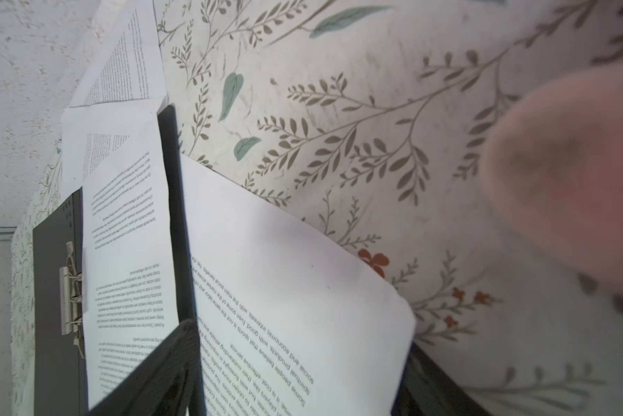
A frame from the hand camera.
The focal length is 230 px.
Is the metal spine clip right of the gripper or left of it? Format: JSON
=> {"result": "left"}
Before grasping the paper sheet at (x=123, y=75), does the gripper need to go left? Format: JSON
=> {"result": true}
What's the camera depth reading for the metal spine clip in millimetres? A rough figure will do. Format: JSON
=> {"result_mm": 270}
Distance the end effector must still advance to come level with the paper sheet at (x=123, y=75) in millimetres? A rough figure will do. Format: JSON
=> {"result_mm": 232}
